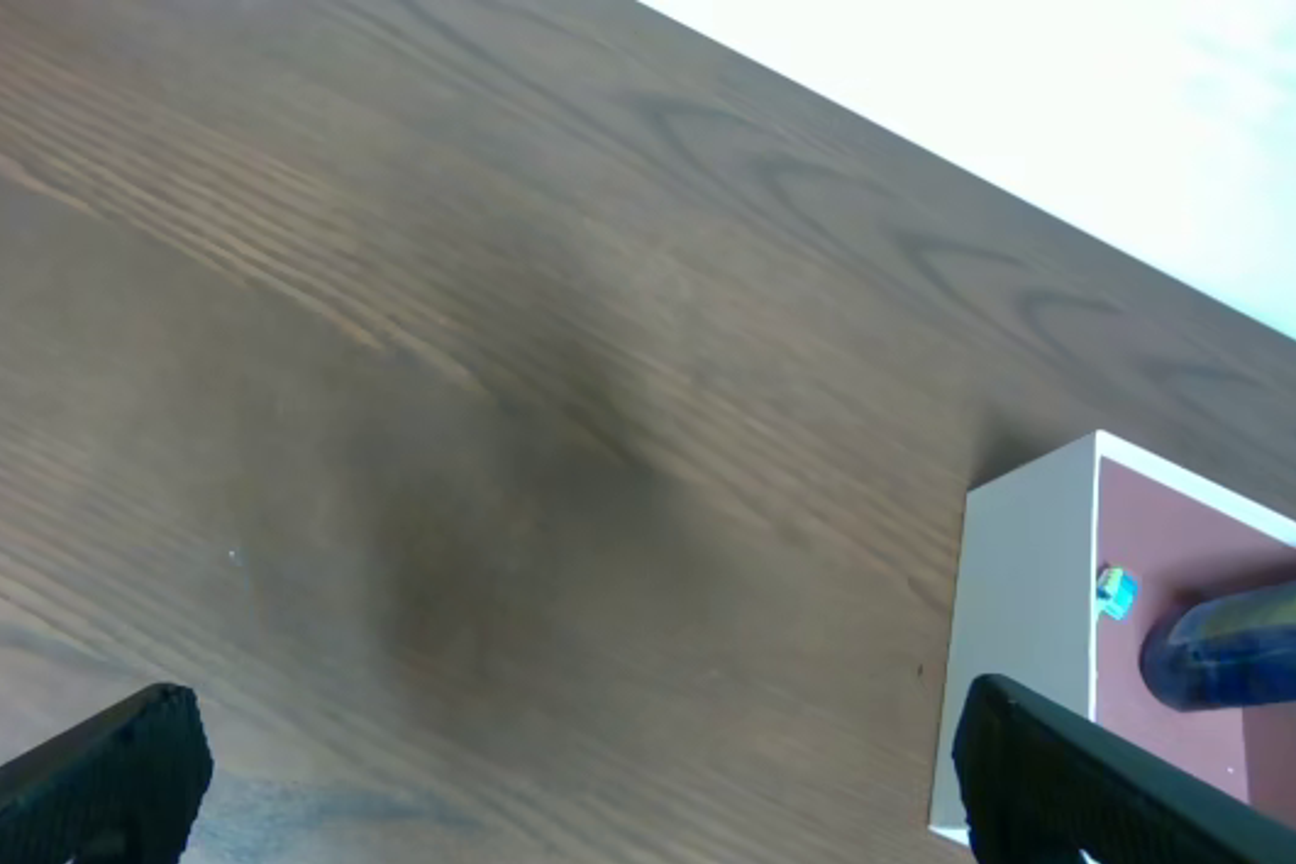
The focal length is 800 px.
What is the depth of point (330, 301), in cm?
40.6
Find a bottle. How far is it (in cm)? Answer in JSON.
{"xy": [1243, 655], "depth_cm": 37.0}
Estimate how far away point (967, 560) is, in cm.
43.7
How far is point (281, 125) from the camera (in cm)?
44.3
